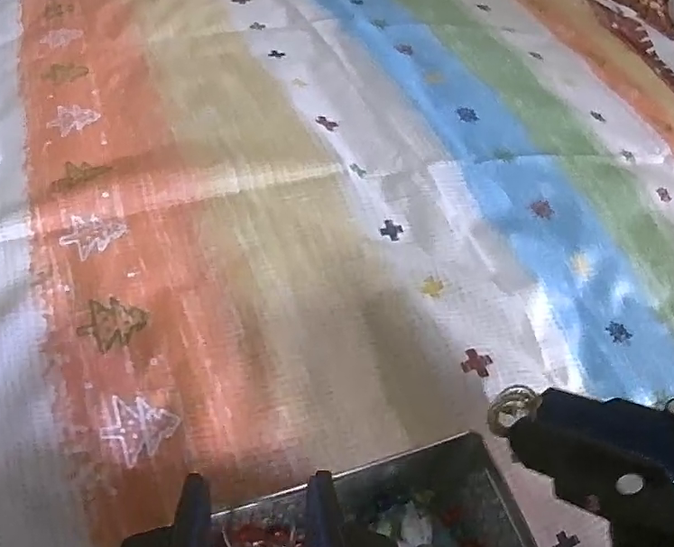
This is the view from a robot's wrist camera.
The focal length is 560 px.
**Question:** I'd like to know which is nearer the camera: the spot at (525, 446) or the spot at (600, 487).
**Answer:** spot at (600, 487)

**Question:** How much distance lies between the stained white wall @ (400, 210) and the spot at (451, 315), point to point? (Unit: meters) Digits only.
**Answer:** not in view

